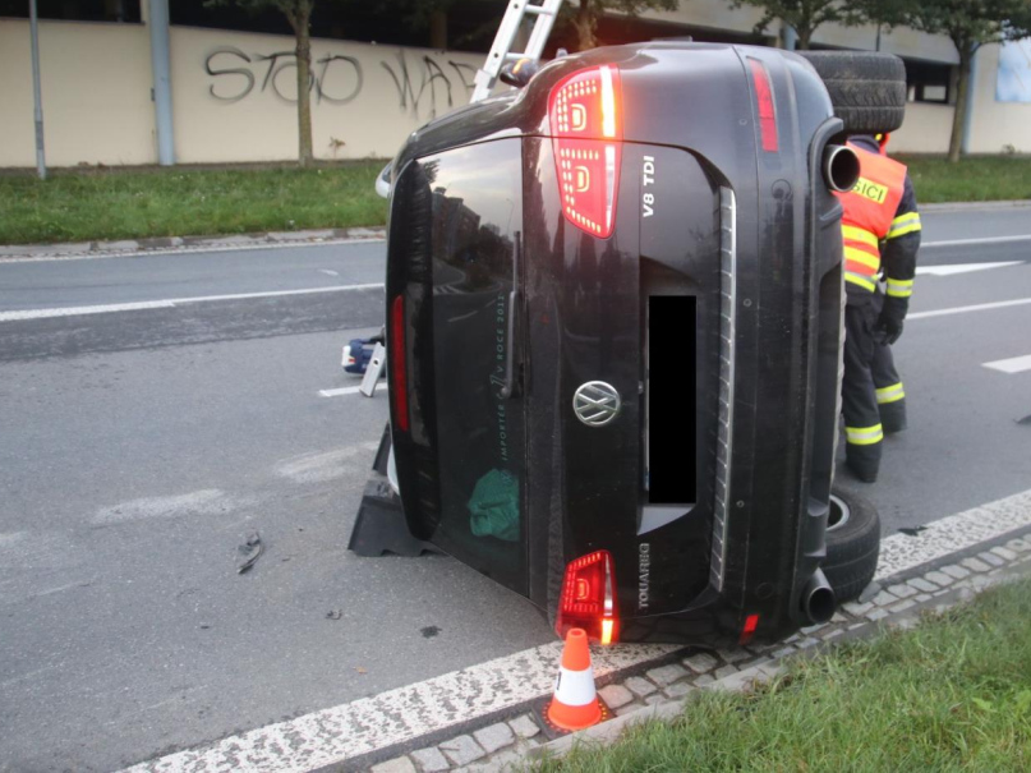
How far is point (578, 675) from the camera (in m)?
3.068
